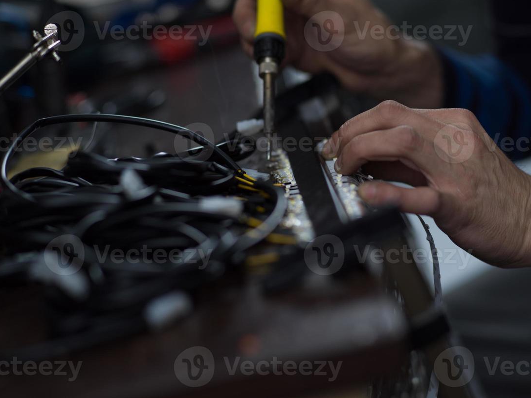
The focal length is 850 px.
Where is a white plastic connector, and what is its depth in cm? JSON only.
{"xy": [167, 310], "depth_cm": 46.2}
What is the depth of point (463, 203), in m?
0.620
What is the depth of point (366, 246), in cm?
48.8
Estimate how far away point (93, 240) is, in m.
0.503
